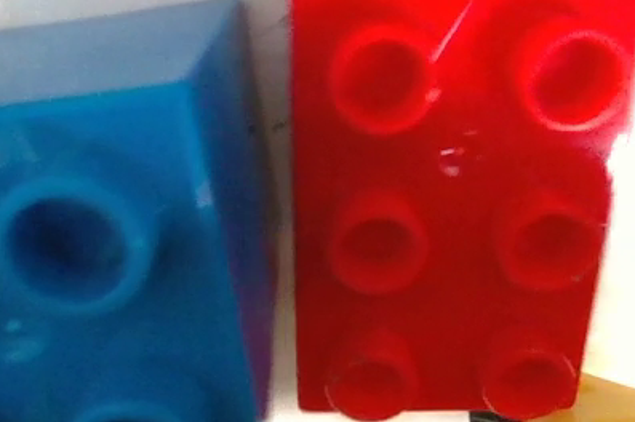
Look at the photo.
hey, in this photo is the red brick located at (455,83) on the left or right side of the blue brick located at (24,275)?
right
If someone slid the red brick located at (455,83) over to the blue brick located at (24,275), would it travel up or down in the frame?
down
